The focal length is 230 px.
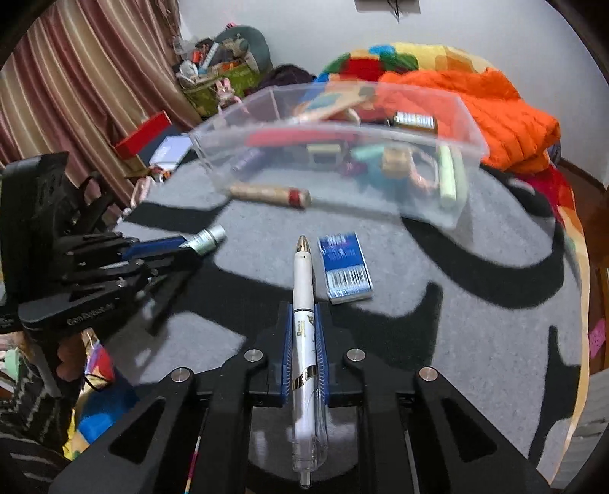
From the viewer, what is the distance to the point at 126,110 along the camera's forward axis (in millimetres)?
1124

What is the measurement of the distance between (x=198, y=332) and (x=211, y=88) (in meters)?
1.88

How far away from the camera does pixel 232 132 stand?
17.7 centimetres

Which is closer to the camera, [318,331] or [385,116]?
[318,331]

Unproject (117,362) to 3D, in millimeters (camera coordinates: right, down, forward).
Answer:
(-149, 90, 134)

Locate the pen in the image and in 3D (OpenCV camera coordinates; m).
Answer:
(303, 342), at (0.002, 0.042, 0.104)

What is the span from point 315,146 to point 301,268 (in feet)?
0.30

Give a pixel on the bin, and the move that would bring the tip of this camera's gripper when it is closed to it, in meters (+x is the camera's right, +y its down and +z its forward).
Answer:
(463, 148), offset (0.098, -0.099, -0.023)

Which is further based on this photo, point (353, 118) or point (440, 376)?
point (353, 118)

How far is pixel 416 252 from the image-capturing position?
0.15 metres

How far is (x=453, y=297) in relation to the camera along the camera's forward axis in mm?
127

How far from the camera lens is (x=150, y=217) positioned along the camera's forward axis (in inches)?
9.79

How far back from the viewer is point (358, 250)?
0.15 m

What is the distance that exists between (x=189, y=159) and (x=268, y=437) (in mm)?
388

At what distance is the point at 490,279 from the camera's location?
12.6 cm

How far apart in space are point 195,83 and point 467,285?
204.1 centimetres

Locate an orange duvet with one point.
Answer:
(506, 114)

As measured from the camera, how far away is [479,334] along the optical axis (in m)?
0.11

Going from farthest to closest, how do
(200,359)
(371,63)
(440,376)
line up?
(371,63), (200,359), (440,376)

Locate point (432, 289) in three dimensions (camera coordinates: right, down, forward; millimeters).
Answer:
(86, 24, 134)
